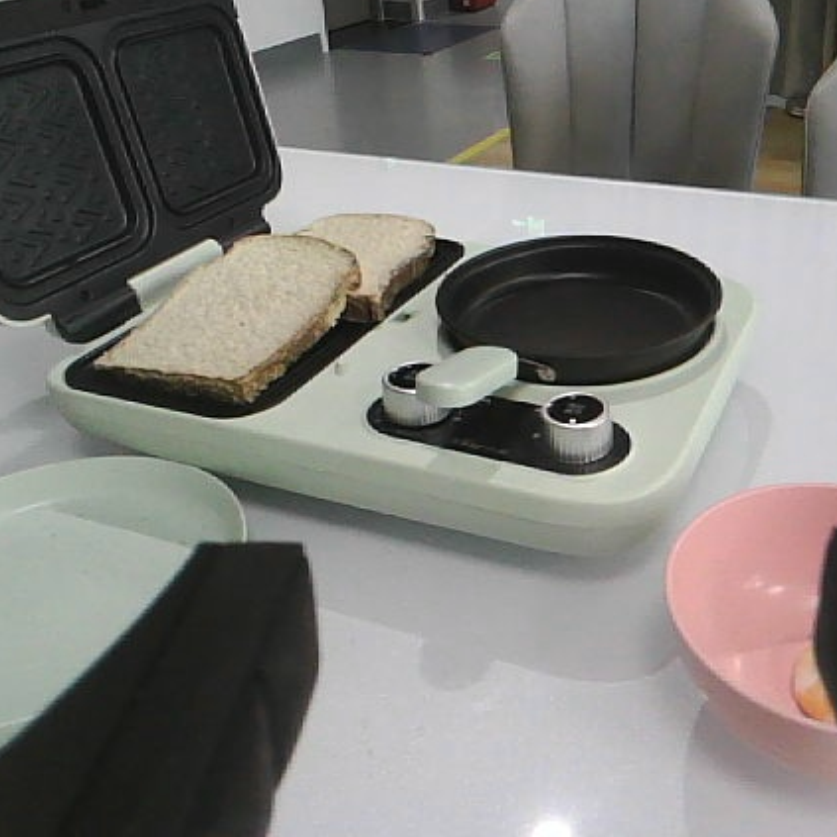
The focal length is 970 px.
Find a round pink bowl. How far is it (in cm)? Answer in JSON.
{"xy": [744, 564], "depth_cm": 40.7}
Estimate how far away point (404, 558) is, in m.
0.473
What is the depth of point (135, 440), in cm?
51.8
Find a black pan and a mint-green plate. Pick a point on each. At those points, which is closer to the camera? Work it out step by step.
Black pan: at (592, 311), depth ≈ 58.2 cm
Mint-green plate: at (46, 558), depth ≈ 47.8 cm
Compare the depths: 47.8 < 58.2
Closer to the camera: mint-green plate
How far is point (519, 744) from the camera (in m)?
0.376
